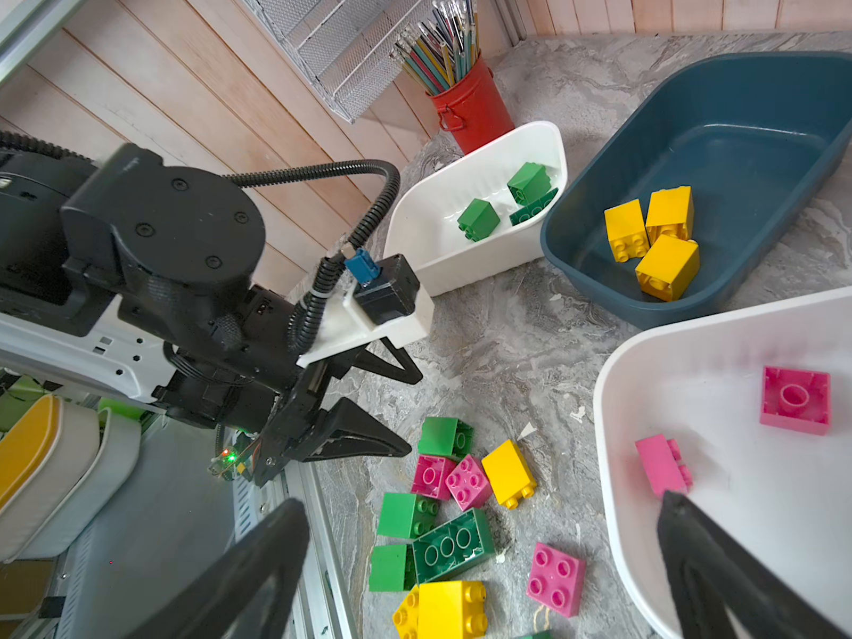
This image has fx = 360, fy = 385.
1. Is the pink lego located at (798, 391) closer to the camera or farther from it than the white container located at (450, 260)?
closer
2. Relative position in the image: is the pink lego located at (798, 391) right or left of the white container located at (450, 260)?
right
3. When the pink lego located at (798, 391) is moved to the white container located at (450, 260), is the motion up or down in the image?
up
